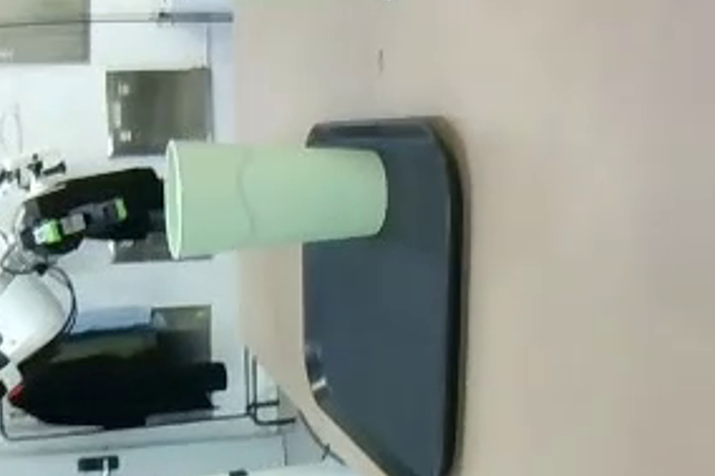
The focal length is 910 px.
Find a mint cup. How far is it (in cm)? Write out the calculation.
Location: (235, 195)
Edge pixels: (275, 147), (275, 245)
Size in the image = 245 - 147 = 98 px
Real size ~ 7.2 cm
Distance = focal length * real size / size in the image = 910 * 7.2 / 98 = 66.9 cm
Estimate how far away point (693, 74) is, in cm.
33.2
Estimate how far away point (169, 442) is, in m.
4.634
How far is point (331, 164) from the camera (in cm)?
65.7
